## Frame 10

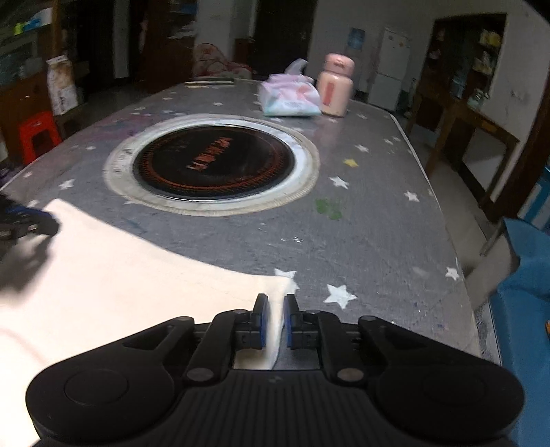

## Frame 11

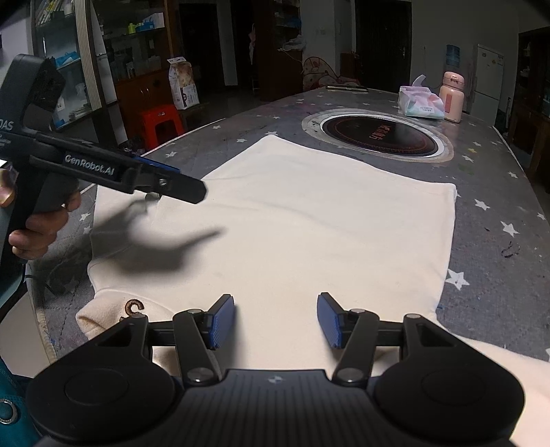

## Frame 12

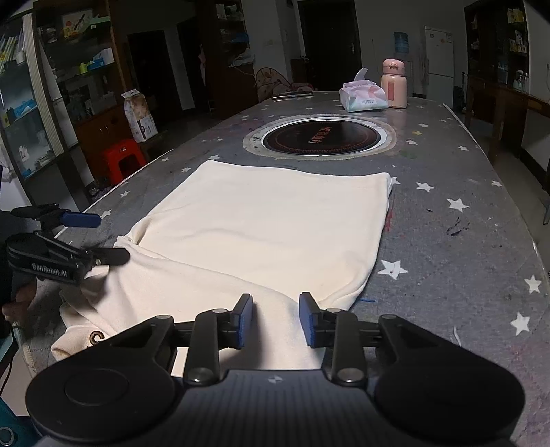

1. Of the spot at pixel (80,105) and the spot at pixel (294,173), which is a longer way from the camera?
The spot at pixel (80,105) is deeper.
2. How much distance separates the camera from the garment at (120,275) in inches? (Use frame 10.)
About 7 inches from the camera.
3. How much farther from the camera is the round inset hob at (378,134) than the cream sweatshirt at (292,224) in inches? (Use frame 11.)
My estimate is 8 inches.
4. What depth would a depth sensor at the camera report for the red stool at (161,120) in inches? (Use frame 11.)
67 inches from the camera.
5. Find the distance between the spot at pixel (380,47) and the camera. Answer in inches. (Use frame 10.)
Roughly 115 inches from the viewpoint.
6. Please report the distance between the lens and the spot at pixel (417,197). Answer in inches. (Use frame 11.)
It's roughly 10 inches from the lens.
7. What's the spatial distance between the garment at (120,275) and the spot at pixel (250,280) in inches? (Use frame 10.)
Looks like 4 inches.
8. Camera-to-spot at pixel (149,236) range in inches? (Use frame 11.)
Approximately 9 inches.
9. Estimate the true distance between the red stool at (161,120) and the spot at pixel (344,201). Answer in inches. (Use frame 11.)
77 inches or so.
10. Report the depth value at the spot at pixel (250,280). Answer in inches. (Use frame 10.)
The camera is 8 inches from the spot at pixel (250,280).
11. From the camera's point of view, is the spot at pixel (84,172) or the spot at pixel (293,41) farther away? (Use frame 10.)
Farther: the spot at pixel (293,41)
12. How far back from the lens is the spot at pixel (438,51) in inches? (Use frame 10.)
That's 103 inches.
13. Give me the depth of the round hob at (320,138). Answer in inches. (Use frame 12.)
19 inches, roughly.
